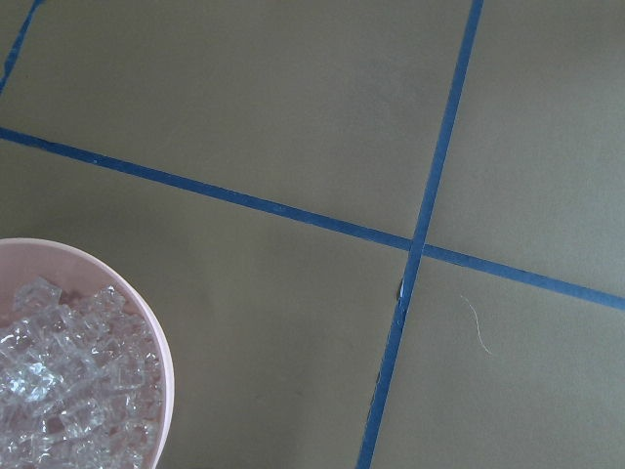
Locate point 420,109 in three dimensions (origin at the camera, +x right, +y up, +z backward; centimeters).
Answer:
(9.5, 11.0, -40.3)

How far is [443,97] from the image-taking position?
1.331 feet

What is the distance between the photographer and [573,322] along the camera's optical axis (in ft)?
1.20

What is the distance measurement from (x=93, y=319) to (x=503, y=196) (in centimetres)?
34.2

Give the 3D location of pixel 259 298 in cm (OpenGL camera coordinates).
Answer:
(-4.5, -5.4, -37.2)

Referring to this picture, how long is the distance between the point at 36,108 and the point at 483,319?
0.43m

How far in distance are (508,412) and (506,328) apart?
2.55 inches

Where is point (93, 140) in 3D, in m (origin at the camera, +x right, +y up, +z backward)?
(-0.195, 0.082, -0.400)

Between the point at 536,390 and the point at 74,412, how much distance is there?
344mm

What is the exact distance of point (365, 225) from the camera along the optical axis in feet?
1.26

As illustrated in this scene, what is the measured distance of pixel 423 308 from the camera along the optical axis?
14.54 inches

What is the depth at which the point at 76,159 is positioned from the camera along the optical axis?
396 mm

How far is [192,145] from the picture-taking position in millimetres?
398

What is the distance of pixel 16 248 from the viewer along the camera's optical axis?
0.959 feet

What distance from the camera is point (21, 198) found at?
390 mm

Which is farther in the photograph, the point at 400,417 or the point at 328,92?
the point at 328,92

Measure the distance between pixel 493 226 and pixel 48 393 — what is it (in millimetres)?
362

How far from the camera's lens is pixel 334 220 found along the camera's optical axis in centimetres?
38.4

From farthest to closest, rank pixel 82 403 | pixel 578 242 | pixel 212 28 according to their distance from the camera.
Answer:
pixel 212 28, pixel 578 242, pixel 82 403

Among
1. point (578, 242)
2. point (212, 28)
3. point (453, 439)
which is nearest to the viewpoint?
point (453, 439)

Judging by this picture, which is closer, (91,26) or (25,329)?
(25,329)

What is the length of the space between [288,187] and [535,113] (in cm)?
23.0

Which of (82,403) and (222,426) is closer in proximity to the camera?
(82,403)
